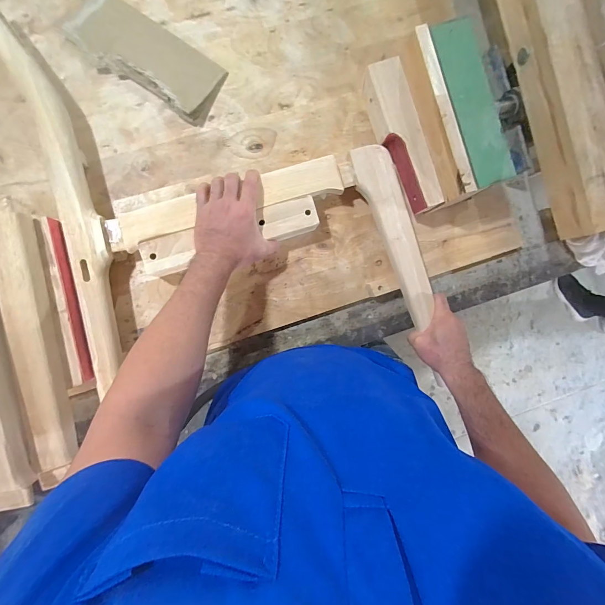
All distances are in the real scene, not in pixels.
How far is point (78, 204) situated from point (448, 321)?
1.955 ft

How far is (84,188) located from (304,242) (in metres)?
0.35

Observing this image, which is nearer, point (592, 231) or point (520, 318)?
point (592, 231)

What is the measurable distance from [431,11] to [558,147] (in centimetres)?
35.6

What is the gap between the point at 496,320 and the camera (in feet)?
4.76

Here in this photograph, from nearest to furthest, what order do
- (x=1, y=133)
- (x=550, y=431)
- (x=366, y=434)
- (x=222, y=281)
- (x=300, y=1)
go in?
(x=366, y=434)
(x=222, y=281)
(x=1, y=133)
(x=300, y=1)
(x=550, y=431)

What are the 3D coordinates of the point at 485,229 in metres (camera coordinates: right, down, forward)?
(0.344, -0.137, 0.630)

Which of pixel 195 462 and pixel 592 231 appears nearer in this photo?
pixel 195 462

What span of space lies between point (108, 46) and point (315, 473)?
0.68m

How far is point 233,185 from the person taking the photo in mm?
500

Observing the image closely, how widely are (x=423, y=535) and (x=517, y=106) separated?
0.66 metres

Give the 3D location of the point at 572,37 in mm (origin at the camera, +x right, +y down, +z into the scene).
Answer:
(393, -385, 487)

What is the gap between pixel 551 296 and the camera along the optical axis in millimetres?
1461

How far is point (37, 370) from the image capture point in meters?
0.46

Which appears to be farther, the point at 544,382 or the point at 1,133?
the point at 544,382

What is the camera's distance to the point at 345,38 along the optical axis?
0.60 metres

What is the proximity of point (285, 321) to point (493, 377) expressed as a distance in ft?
4.02

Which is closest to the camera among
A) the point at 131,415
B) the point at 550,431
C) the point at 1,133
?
the point at 131,415

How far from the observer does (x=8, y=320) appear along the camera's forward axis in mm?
449

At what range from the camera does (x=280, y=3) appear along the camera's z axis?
0.58 m

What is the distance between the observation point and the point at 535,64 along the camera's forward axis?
1.670 ft

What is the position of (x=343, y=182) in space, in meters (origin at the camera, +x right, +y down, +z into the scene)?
(0.067, -0.199, 0.552)

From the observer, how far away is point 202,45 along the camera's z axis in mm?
566
